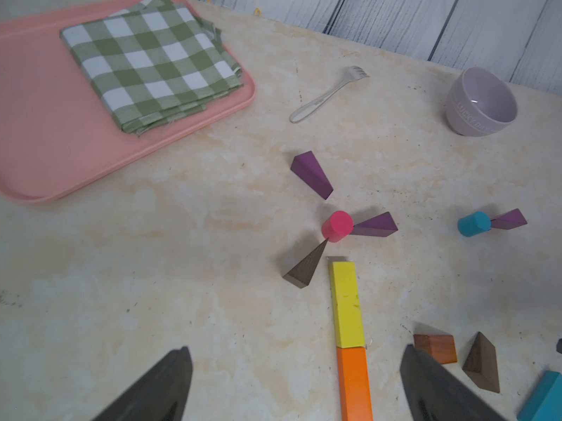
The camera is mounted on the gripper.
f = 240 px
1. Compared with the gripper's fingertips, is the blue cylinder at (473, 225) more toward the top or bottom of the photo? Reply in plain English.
The blue cylinder at (473, 225) is nearer the top of the photo than the gripper's fingertips.
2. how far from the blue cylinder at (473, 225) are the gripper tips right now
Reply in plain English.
The Euclidean distance from the gripper fingertips to the blue cylinder at (473, 225) is 36.3 cm.
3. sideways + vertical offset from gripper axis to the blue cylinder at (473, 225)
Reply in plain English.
To center the blue cylinder at (473, 225) on the tool axis, the gripper moves 26.4 cm right and 6.7 cm down.
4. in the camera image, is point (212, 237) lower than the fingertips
No.
